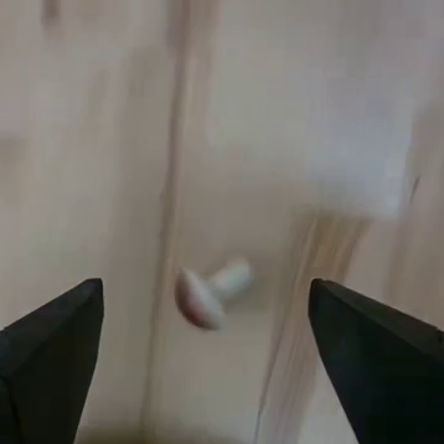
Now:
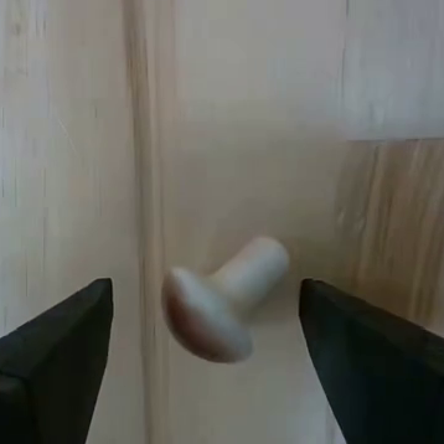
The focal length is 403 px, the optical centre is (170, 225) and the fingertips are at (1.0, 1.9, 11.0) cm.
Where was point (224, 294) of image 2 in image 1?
[214, 292]
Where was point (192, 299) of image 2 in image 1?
[196, 292]
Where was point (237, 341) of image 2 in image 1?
[220, 319]
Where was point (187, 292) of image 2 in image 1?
[193, 287]
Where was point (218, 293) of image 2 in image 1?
[211, 290]
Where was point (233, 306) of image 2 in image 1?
[219, 300]
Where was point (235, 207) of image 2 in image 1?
[225, 237]
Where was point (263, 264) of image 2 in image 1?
[239, 276]
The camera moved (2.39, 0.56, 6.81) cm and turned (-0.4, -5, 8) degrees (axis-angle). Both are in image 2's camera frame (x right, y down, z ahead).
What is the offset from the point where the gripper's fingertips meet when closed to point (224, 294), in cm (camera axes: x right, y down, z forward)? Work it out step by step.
In image 1: (214, 292)
Lens distortion: small
Corrected for the turn = (214, 292) rotated by (0.4, 5, -8) degrees = (259, 281)
Shift in x = 259 - 224 = 35 px
Pixels from centre = 259 - 170 = 89 px
Depth = (focal length * move right - pixels from centre * move ahead) / shift = (403 * 2.39 - 89 * 6.81) / 35 = (963.17 - 606.09) / 35 = 357.08 / 35 = 10.2 cm
Right of the camera = (x - centre x) * depth / focal length = (224 - 170) * 10.2 / 403 = 1.4 cm
Down from the camera = (y - centre y) * depth / focal length = (294 - 225) * 10.2 / 403 = 1.7 cm
From the fingertips = (right, down, depth) - fingertips = (1.4, 1.7, 10.2) - (1.0, 1.9, 11.0) = (0.4, -0.2, -0.8) cm
If I closed now, would that point be between the fingertips? yes
